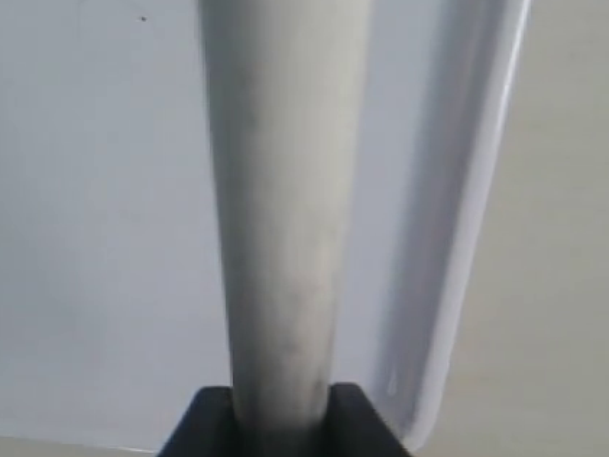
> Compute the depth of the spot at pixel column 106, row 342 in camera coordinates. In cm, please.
roughly 23.4 cm
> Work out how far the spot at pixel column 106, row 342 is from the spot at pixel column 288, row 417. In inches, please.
roughly 5.8 in
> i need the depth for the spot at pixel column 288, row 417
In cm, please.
roughly 10.1 cm
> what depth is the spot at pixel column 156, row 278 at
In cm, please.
roughly 22.4 cm
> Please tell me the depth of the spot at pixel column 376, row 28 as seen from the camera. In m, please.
roughly 0.191 m
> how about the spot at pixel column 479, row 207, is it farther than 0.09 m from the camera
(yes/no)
yes
